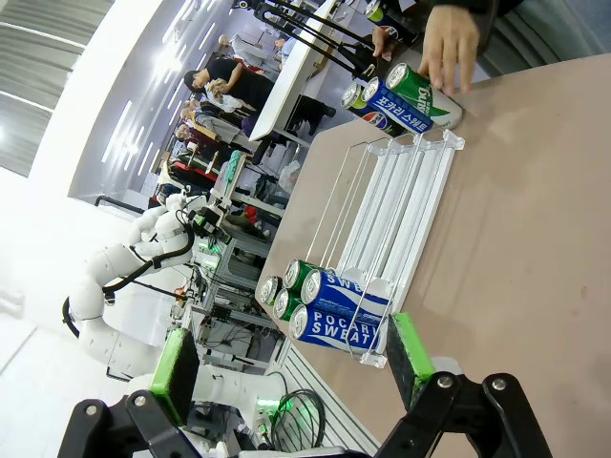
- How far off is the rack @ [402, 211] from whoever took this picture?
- 22.8in.
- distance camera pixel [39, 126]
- 121.0in.
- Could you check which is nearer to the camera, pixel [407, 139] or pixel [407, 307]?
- Pixel [407, 307].
